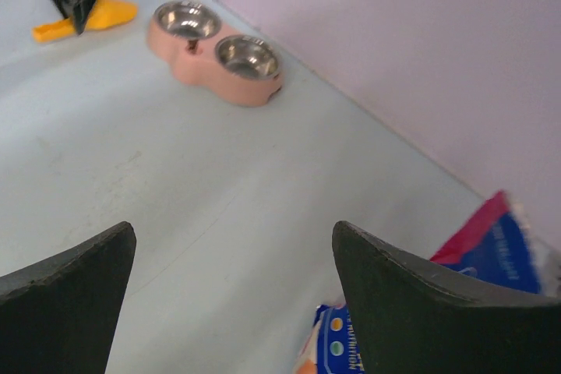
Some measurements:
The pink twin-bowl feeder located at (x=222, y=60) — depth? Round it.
Around 67 cm.
